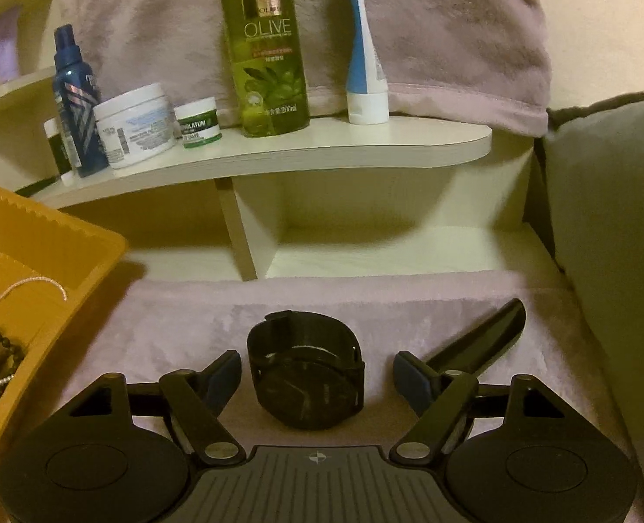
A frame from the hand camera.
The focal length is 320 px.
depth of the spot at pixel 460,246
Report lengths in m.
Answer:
0.256 m
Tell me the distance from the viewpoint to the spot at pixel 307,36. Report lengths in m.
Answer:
0.194 m
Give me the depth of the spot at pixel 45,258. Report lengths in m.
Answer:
0.223 m
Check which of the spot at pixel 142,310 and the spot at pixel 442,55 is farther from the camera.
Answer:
the spot at pixel 142,310
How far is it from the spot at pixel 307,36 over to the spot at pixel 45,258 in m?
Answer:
0.297 m
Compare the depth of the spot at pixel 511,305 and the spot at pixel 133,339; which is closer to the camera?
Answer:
the spot at pixel 511,305
